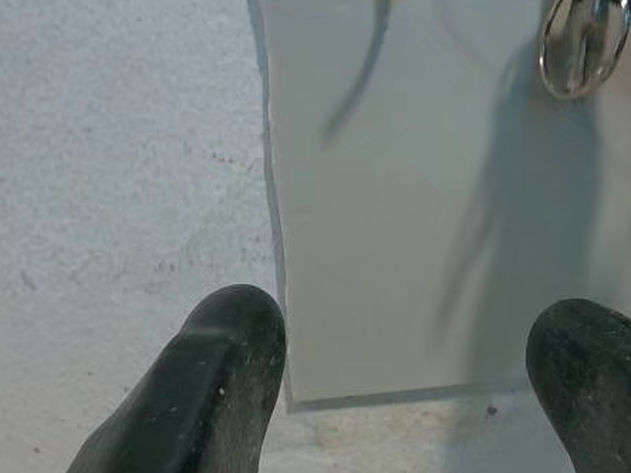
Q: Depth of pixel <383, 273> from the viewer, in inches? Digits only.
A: 9.4
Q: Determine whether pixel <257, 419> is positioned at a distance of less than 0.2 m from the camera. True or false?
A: true
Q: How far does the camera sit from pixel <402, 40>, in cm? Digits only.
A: 20.9
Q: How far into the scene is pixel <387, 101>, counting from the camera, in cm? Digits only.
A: 21.6
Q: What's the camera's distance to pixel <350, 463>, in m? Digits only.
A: 0.273
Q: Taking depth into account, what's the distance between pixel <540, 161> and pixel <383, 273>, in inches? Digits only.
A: 3.0
